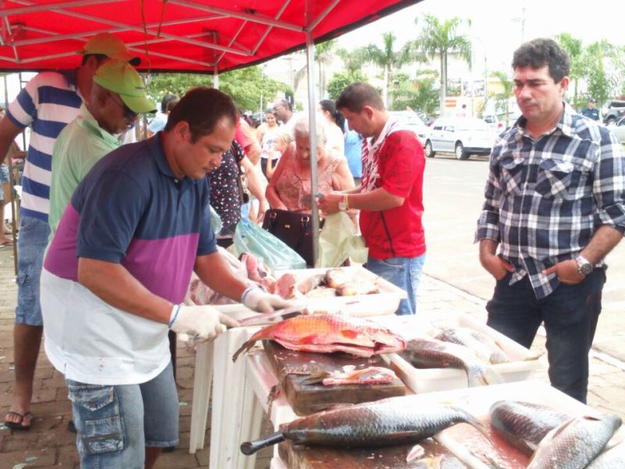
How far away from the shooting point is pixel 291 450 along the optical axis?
1588mm

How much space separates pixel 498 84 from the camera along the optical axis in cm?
5125

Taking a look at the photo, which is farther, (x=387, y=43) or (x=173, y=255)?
(x=387, y=43)

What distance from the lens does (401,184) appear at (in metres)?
3.58

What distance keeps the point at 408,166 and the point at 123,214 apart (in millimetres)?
1952

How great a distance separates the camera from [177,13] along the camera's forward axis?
15.1 ft

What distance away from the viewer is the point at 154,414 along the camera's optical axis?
8.18ft

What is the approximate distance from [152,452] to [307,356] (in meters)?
1.03

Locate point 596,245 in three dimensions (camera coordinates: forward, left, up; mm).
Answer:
(2773, -1281, -48)

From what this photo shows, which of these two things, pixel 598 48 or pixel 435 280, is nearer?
pixel 435 280

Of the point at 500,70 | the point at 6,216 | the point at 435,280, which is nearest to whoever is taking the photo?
the point at 435,280

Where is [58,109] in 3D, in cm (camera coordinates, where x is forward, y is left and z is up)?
(363, 150, 74)

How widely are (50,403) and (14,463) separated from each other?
79 centimetres

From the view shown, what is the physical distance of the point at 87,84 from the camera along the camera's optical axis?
3.28 m

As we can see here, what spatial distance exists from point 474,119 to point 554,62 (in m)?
24.8

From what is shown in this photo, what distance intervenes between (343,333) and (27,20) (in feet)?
12.8

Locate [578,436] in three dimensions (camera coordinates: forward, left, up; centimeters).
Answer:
(139, -60, -46)

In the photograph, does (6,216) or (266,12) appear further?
(6,216)

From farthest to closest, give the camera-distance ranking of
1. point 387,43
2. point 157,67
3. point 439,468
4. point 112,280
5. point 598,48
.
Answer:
point 387,43, point 598,48, point 157,67, point 112,280, point 439,468

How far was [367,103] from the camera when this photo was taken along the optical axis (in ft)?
12.3

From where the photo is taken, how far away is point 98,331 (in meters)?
2.18

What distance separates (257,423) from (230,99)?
1.30 meters

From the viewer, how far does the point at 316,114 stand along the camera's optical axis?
4277mm
